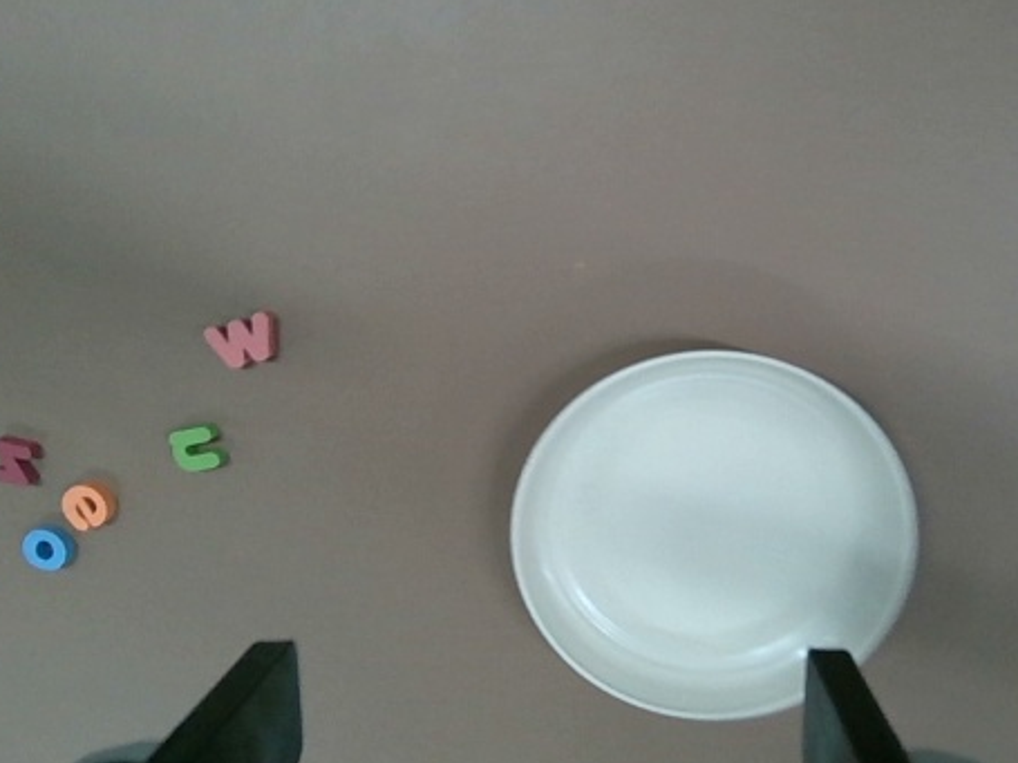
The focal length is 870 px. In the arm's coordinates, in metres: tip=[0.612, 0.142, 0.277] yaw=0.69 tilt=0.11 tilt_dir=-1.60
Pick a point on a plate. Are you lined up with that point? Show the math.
Plate: at (717, 522)
Going straight down, the gripper lands at: (627, 372)
Error right in the picture ≈ 0.045 m
Error up in the picture ≈ -0.084 m
Picture right, in the arm's axes = (cos(yaw), sin(yaw)) = (cos(0.69), sin(0.69)) = (0.771, 0.637)
Picture up, in the arm's axes = (-sin(yaw), cos(yaw)) = (-0.637, 0.771)
Move = error right × picture right + error up × picture up = 0.045 × (0.771, 0.637) + (-0.084) × (-0.637, 0.771) = (0.088, -0.036) m
Goal = tip + move = (0.612, 0.142) + (0.088, -0.036) = (0.700, 0.106) m
Distance to move = √(0.088² + (-0.036)²) = 0.095 m
Lined up (within 0.02 m)? 0.095 ≥ 0.02, so no
